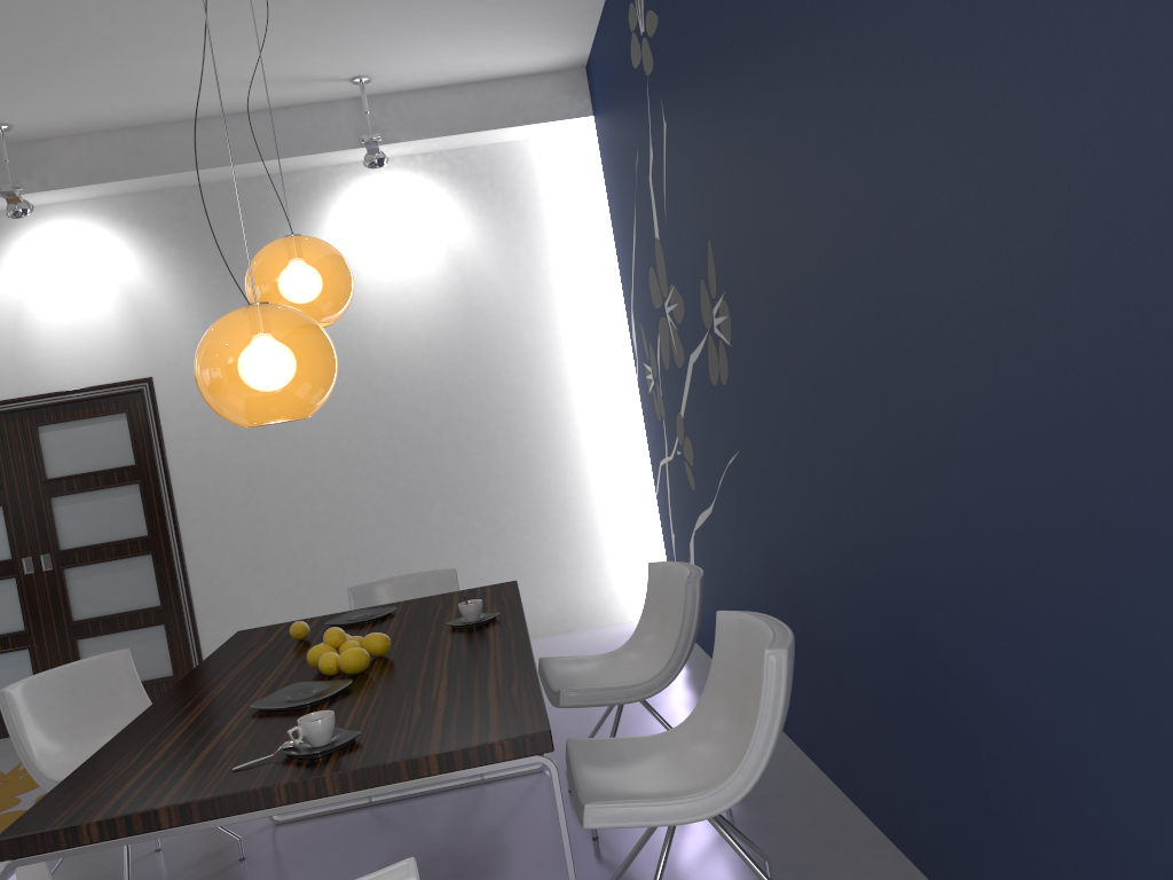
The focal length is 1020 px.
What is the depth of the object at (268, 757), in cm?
223.6
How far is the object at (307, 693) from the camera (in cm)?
274.7
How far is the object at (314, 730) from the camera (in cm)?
225.8
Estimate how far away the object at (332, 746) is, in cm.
226.8
